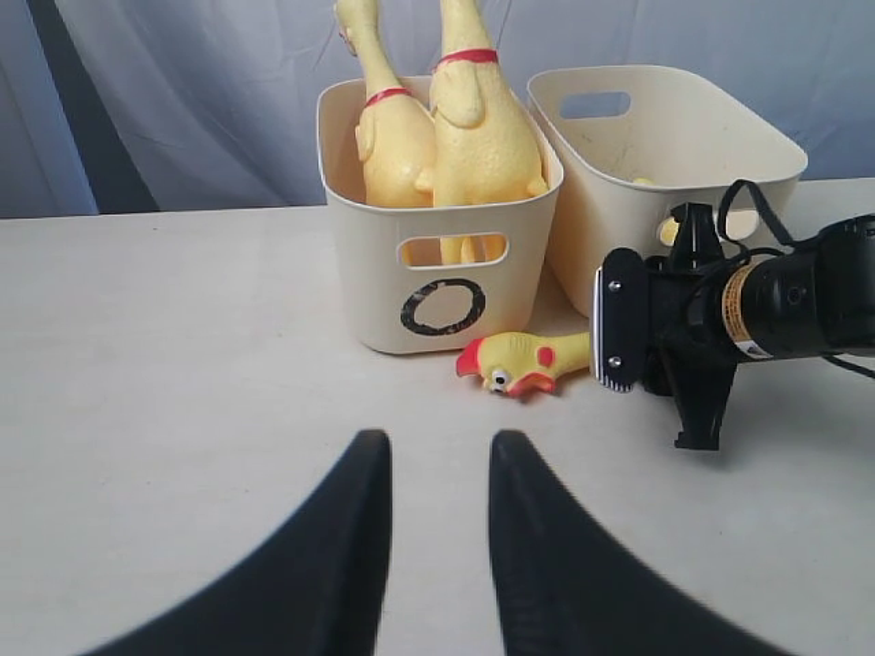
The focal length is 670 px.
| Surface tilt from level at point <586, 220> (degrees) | 84 degrees |
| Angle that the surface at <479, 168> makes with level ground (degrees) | 60 degrees |
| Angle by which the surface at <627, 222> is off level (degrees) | 83 degrees |
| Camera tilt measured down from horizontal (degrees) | 41 degrees |
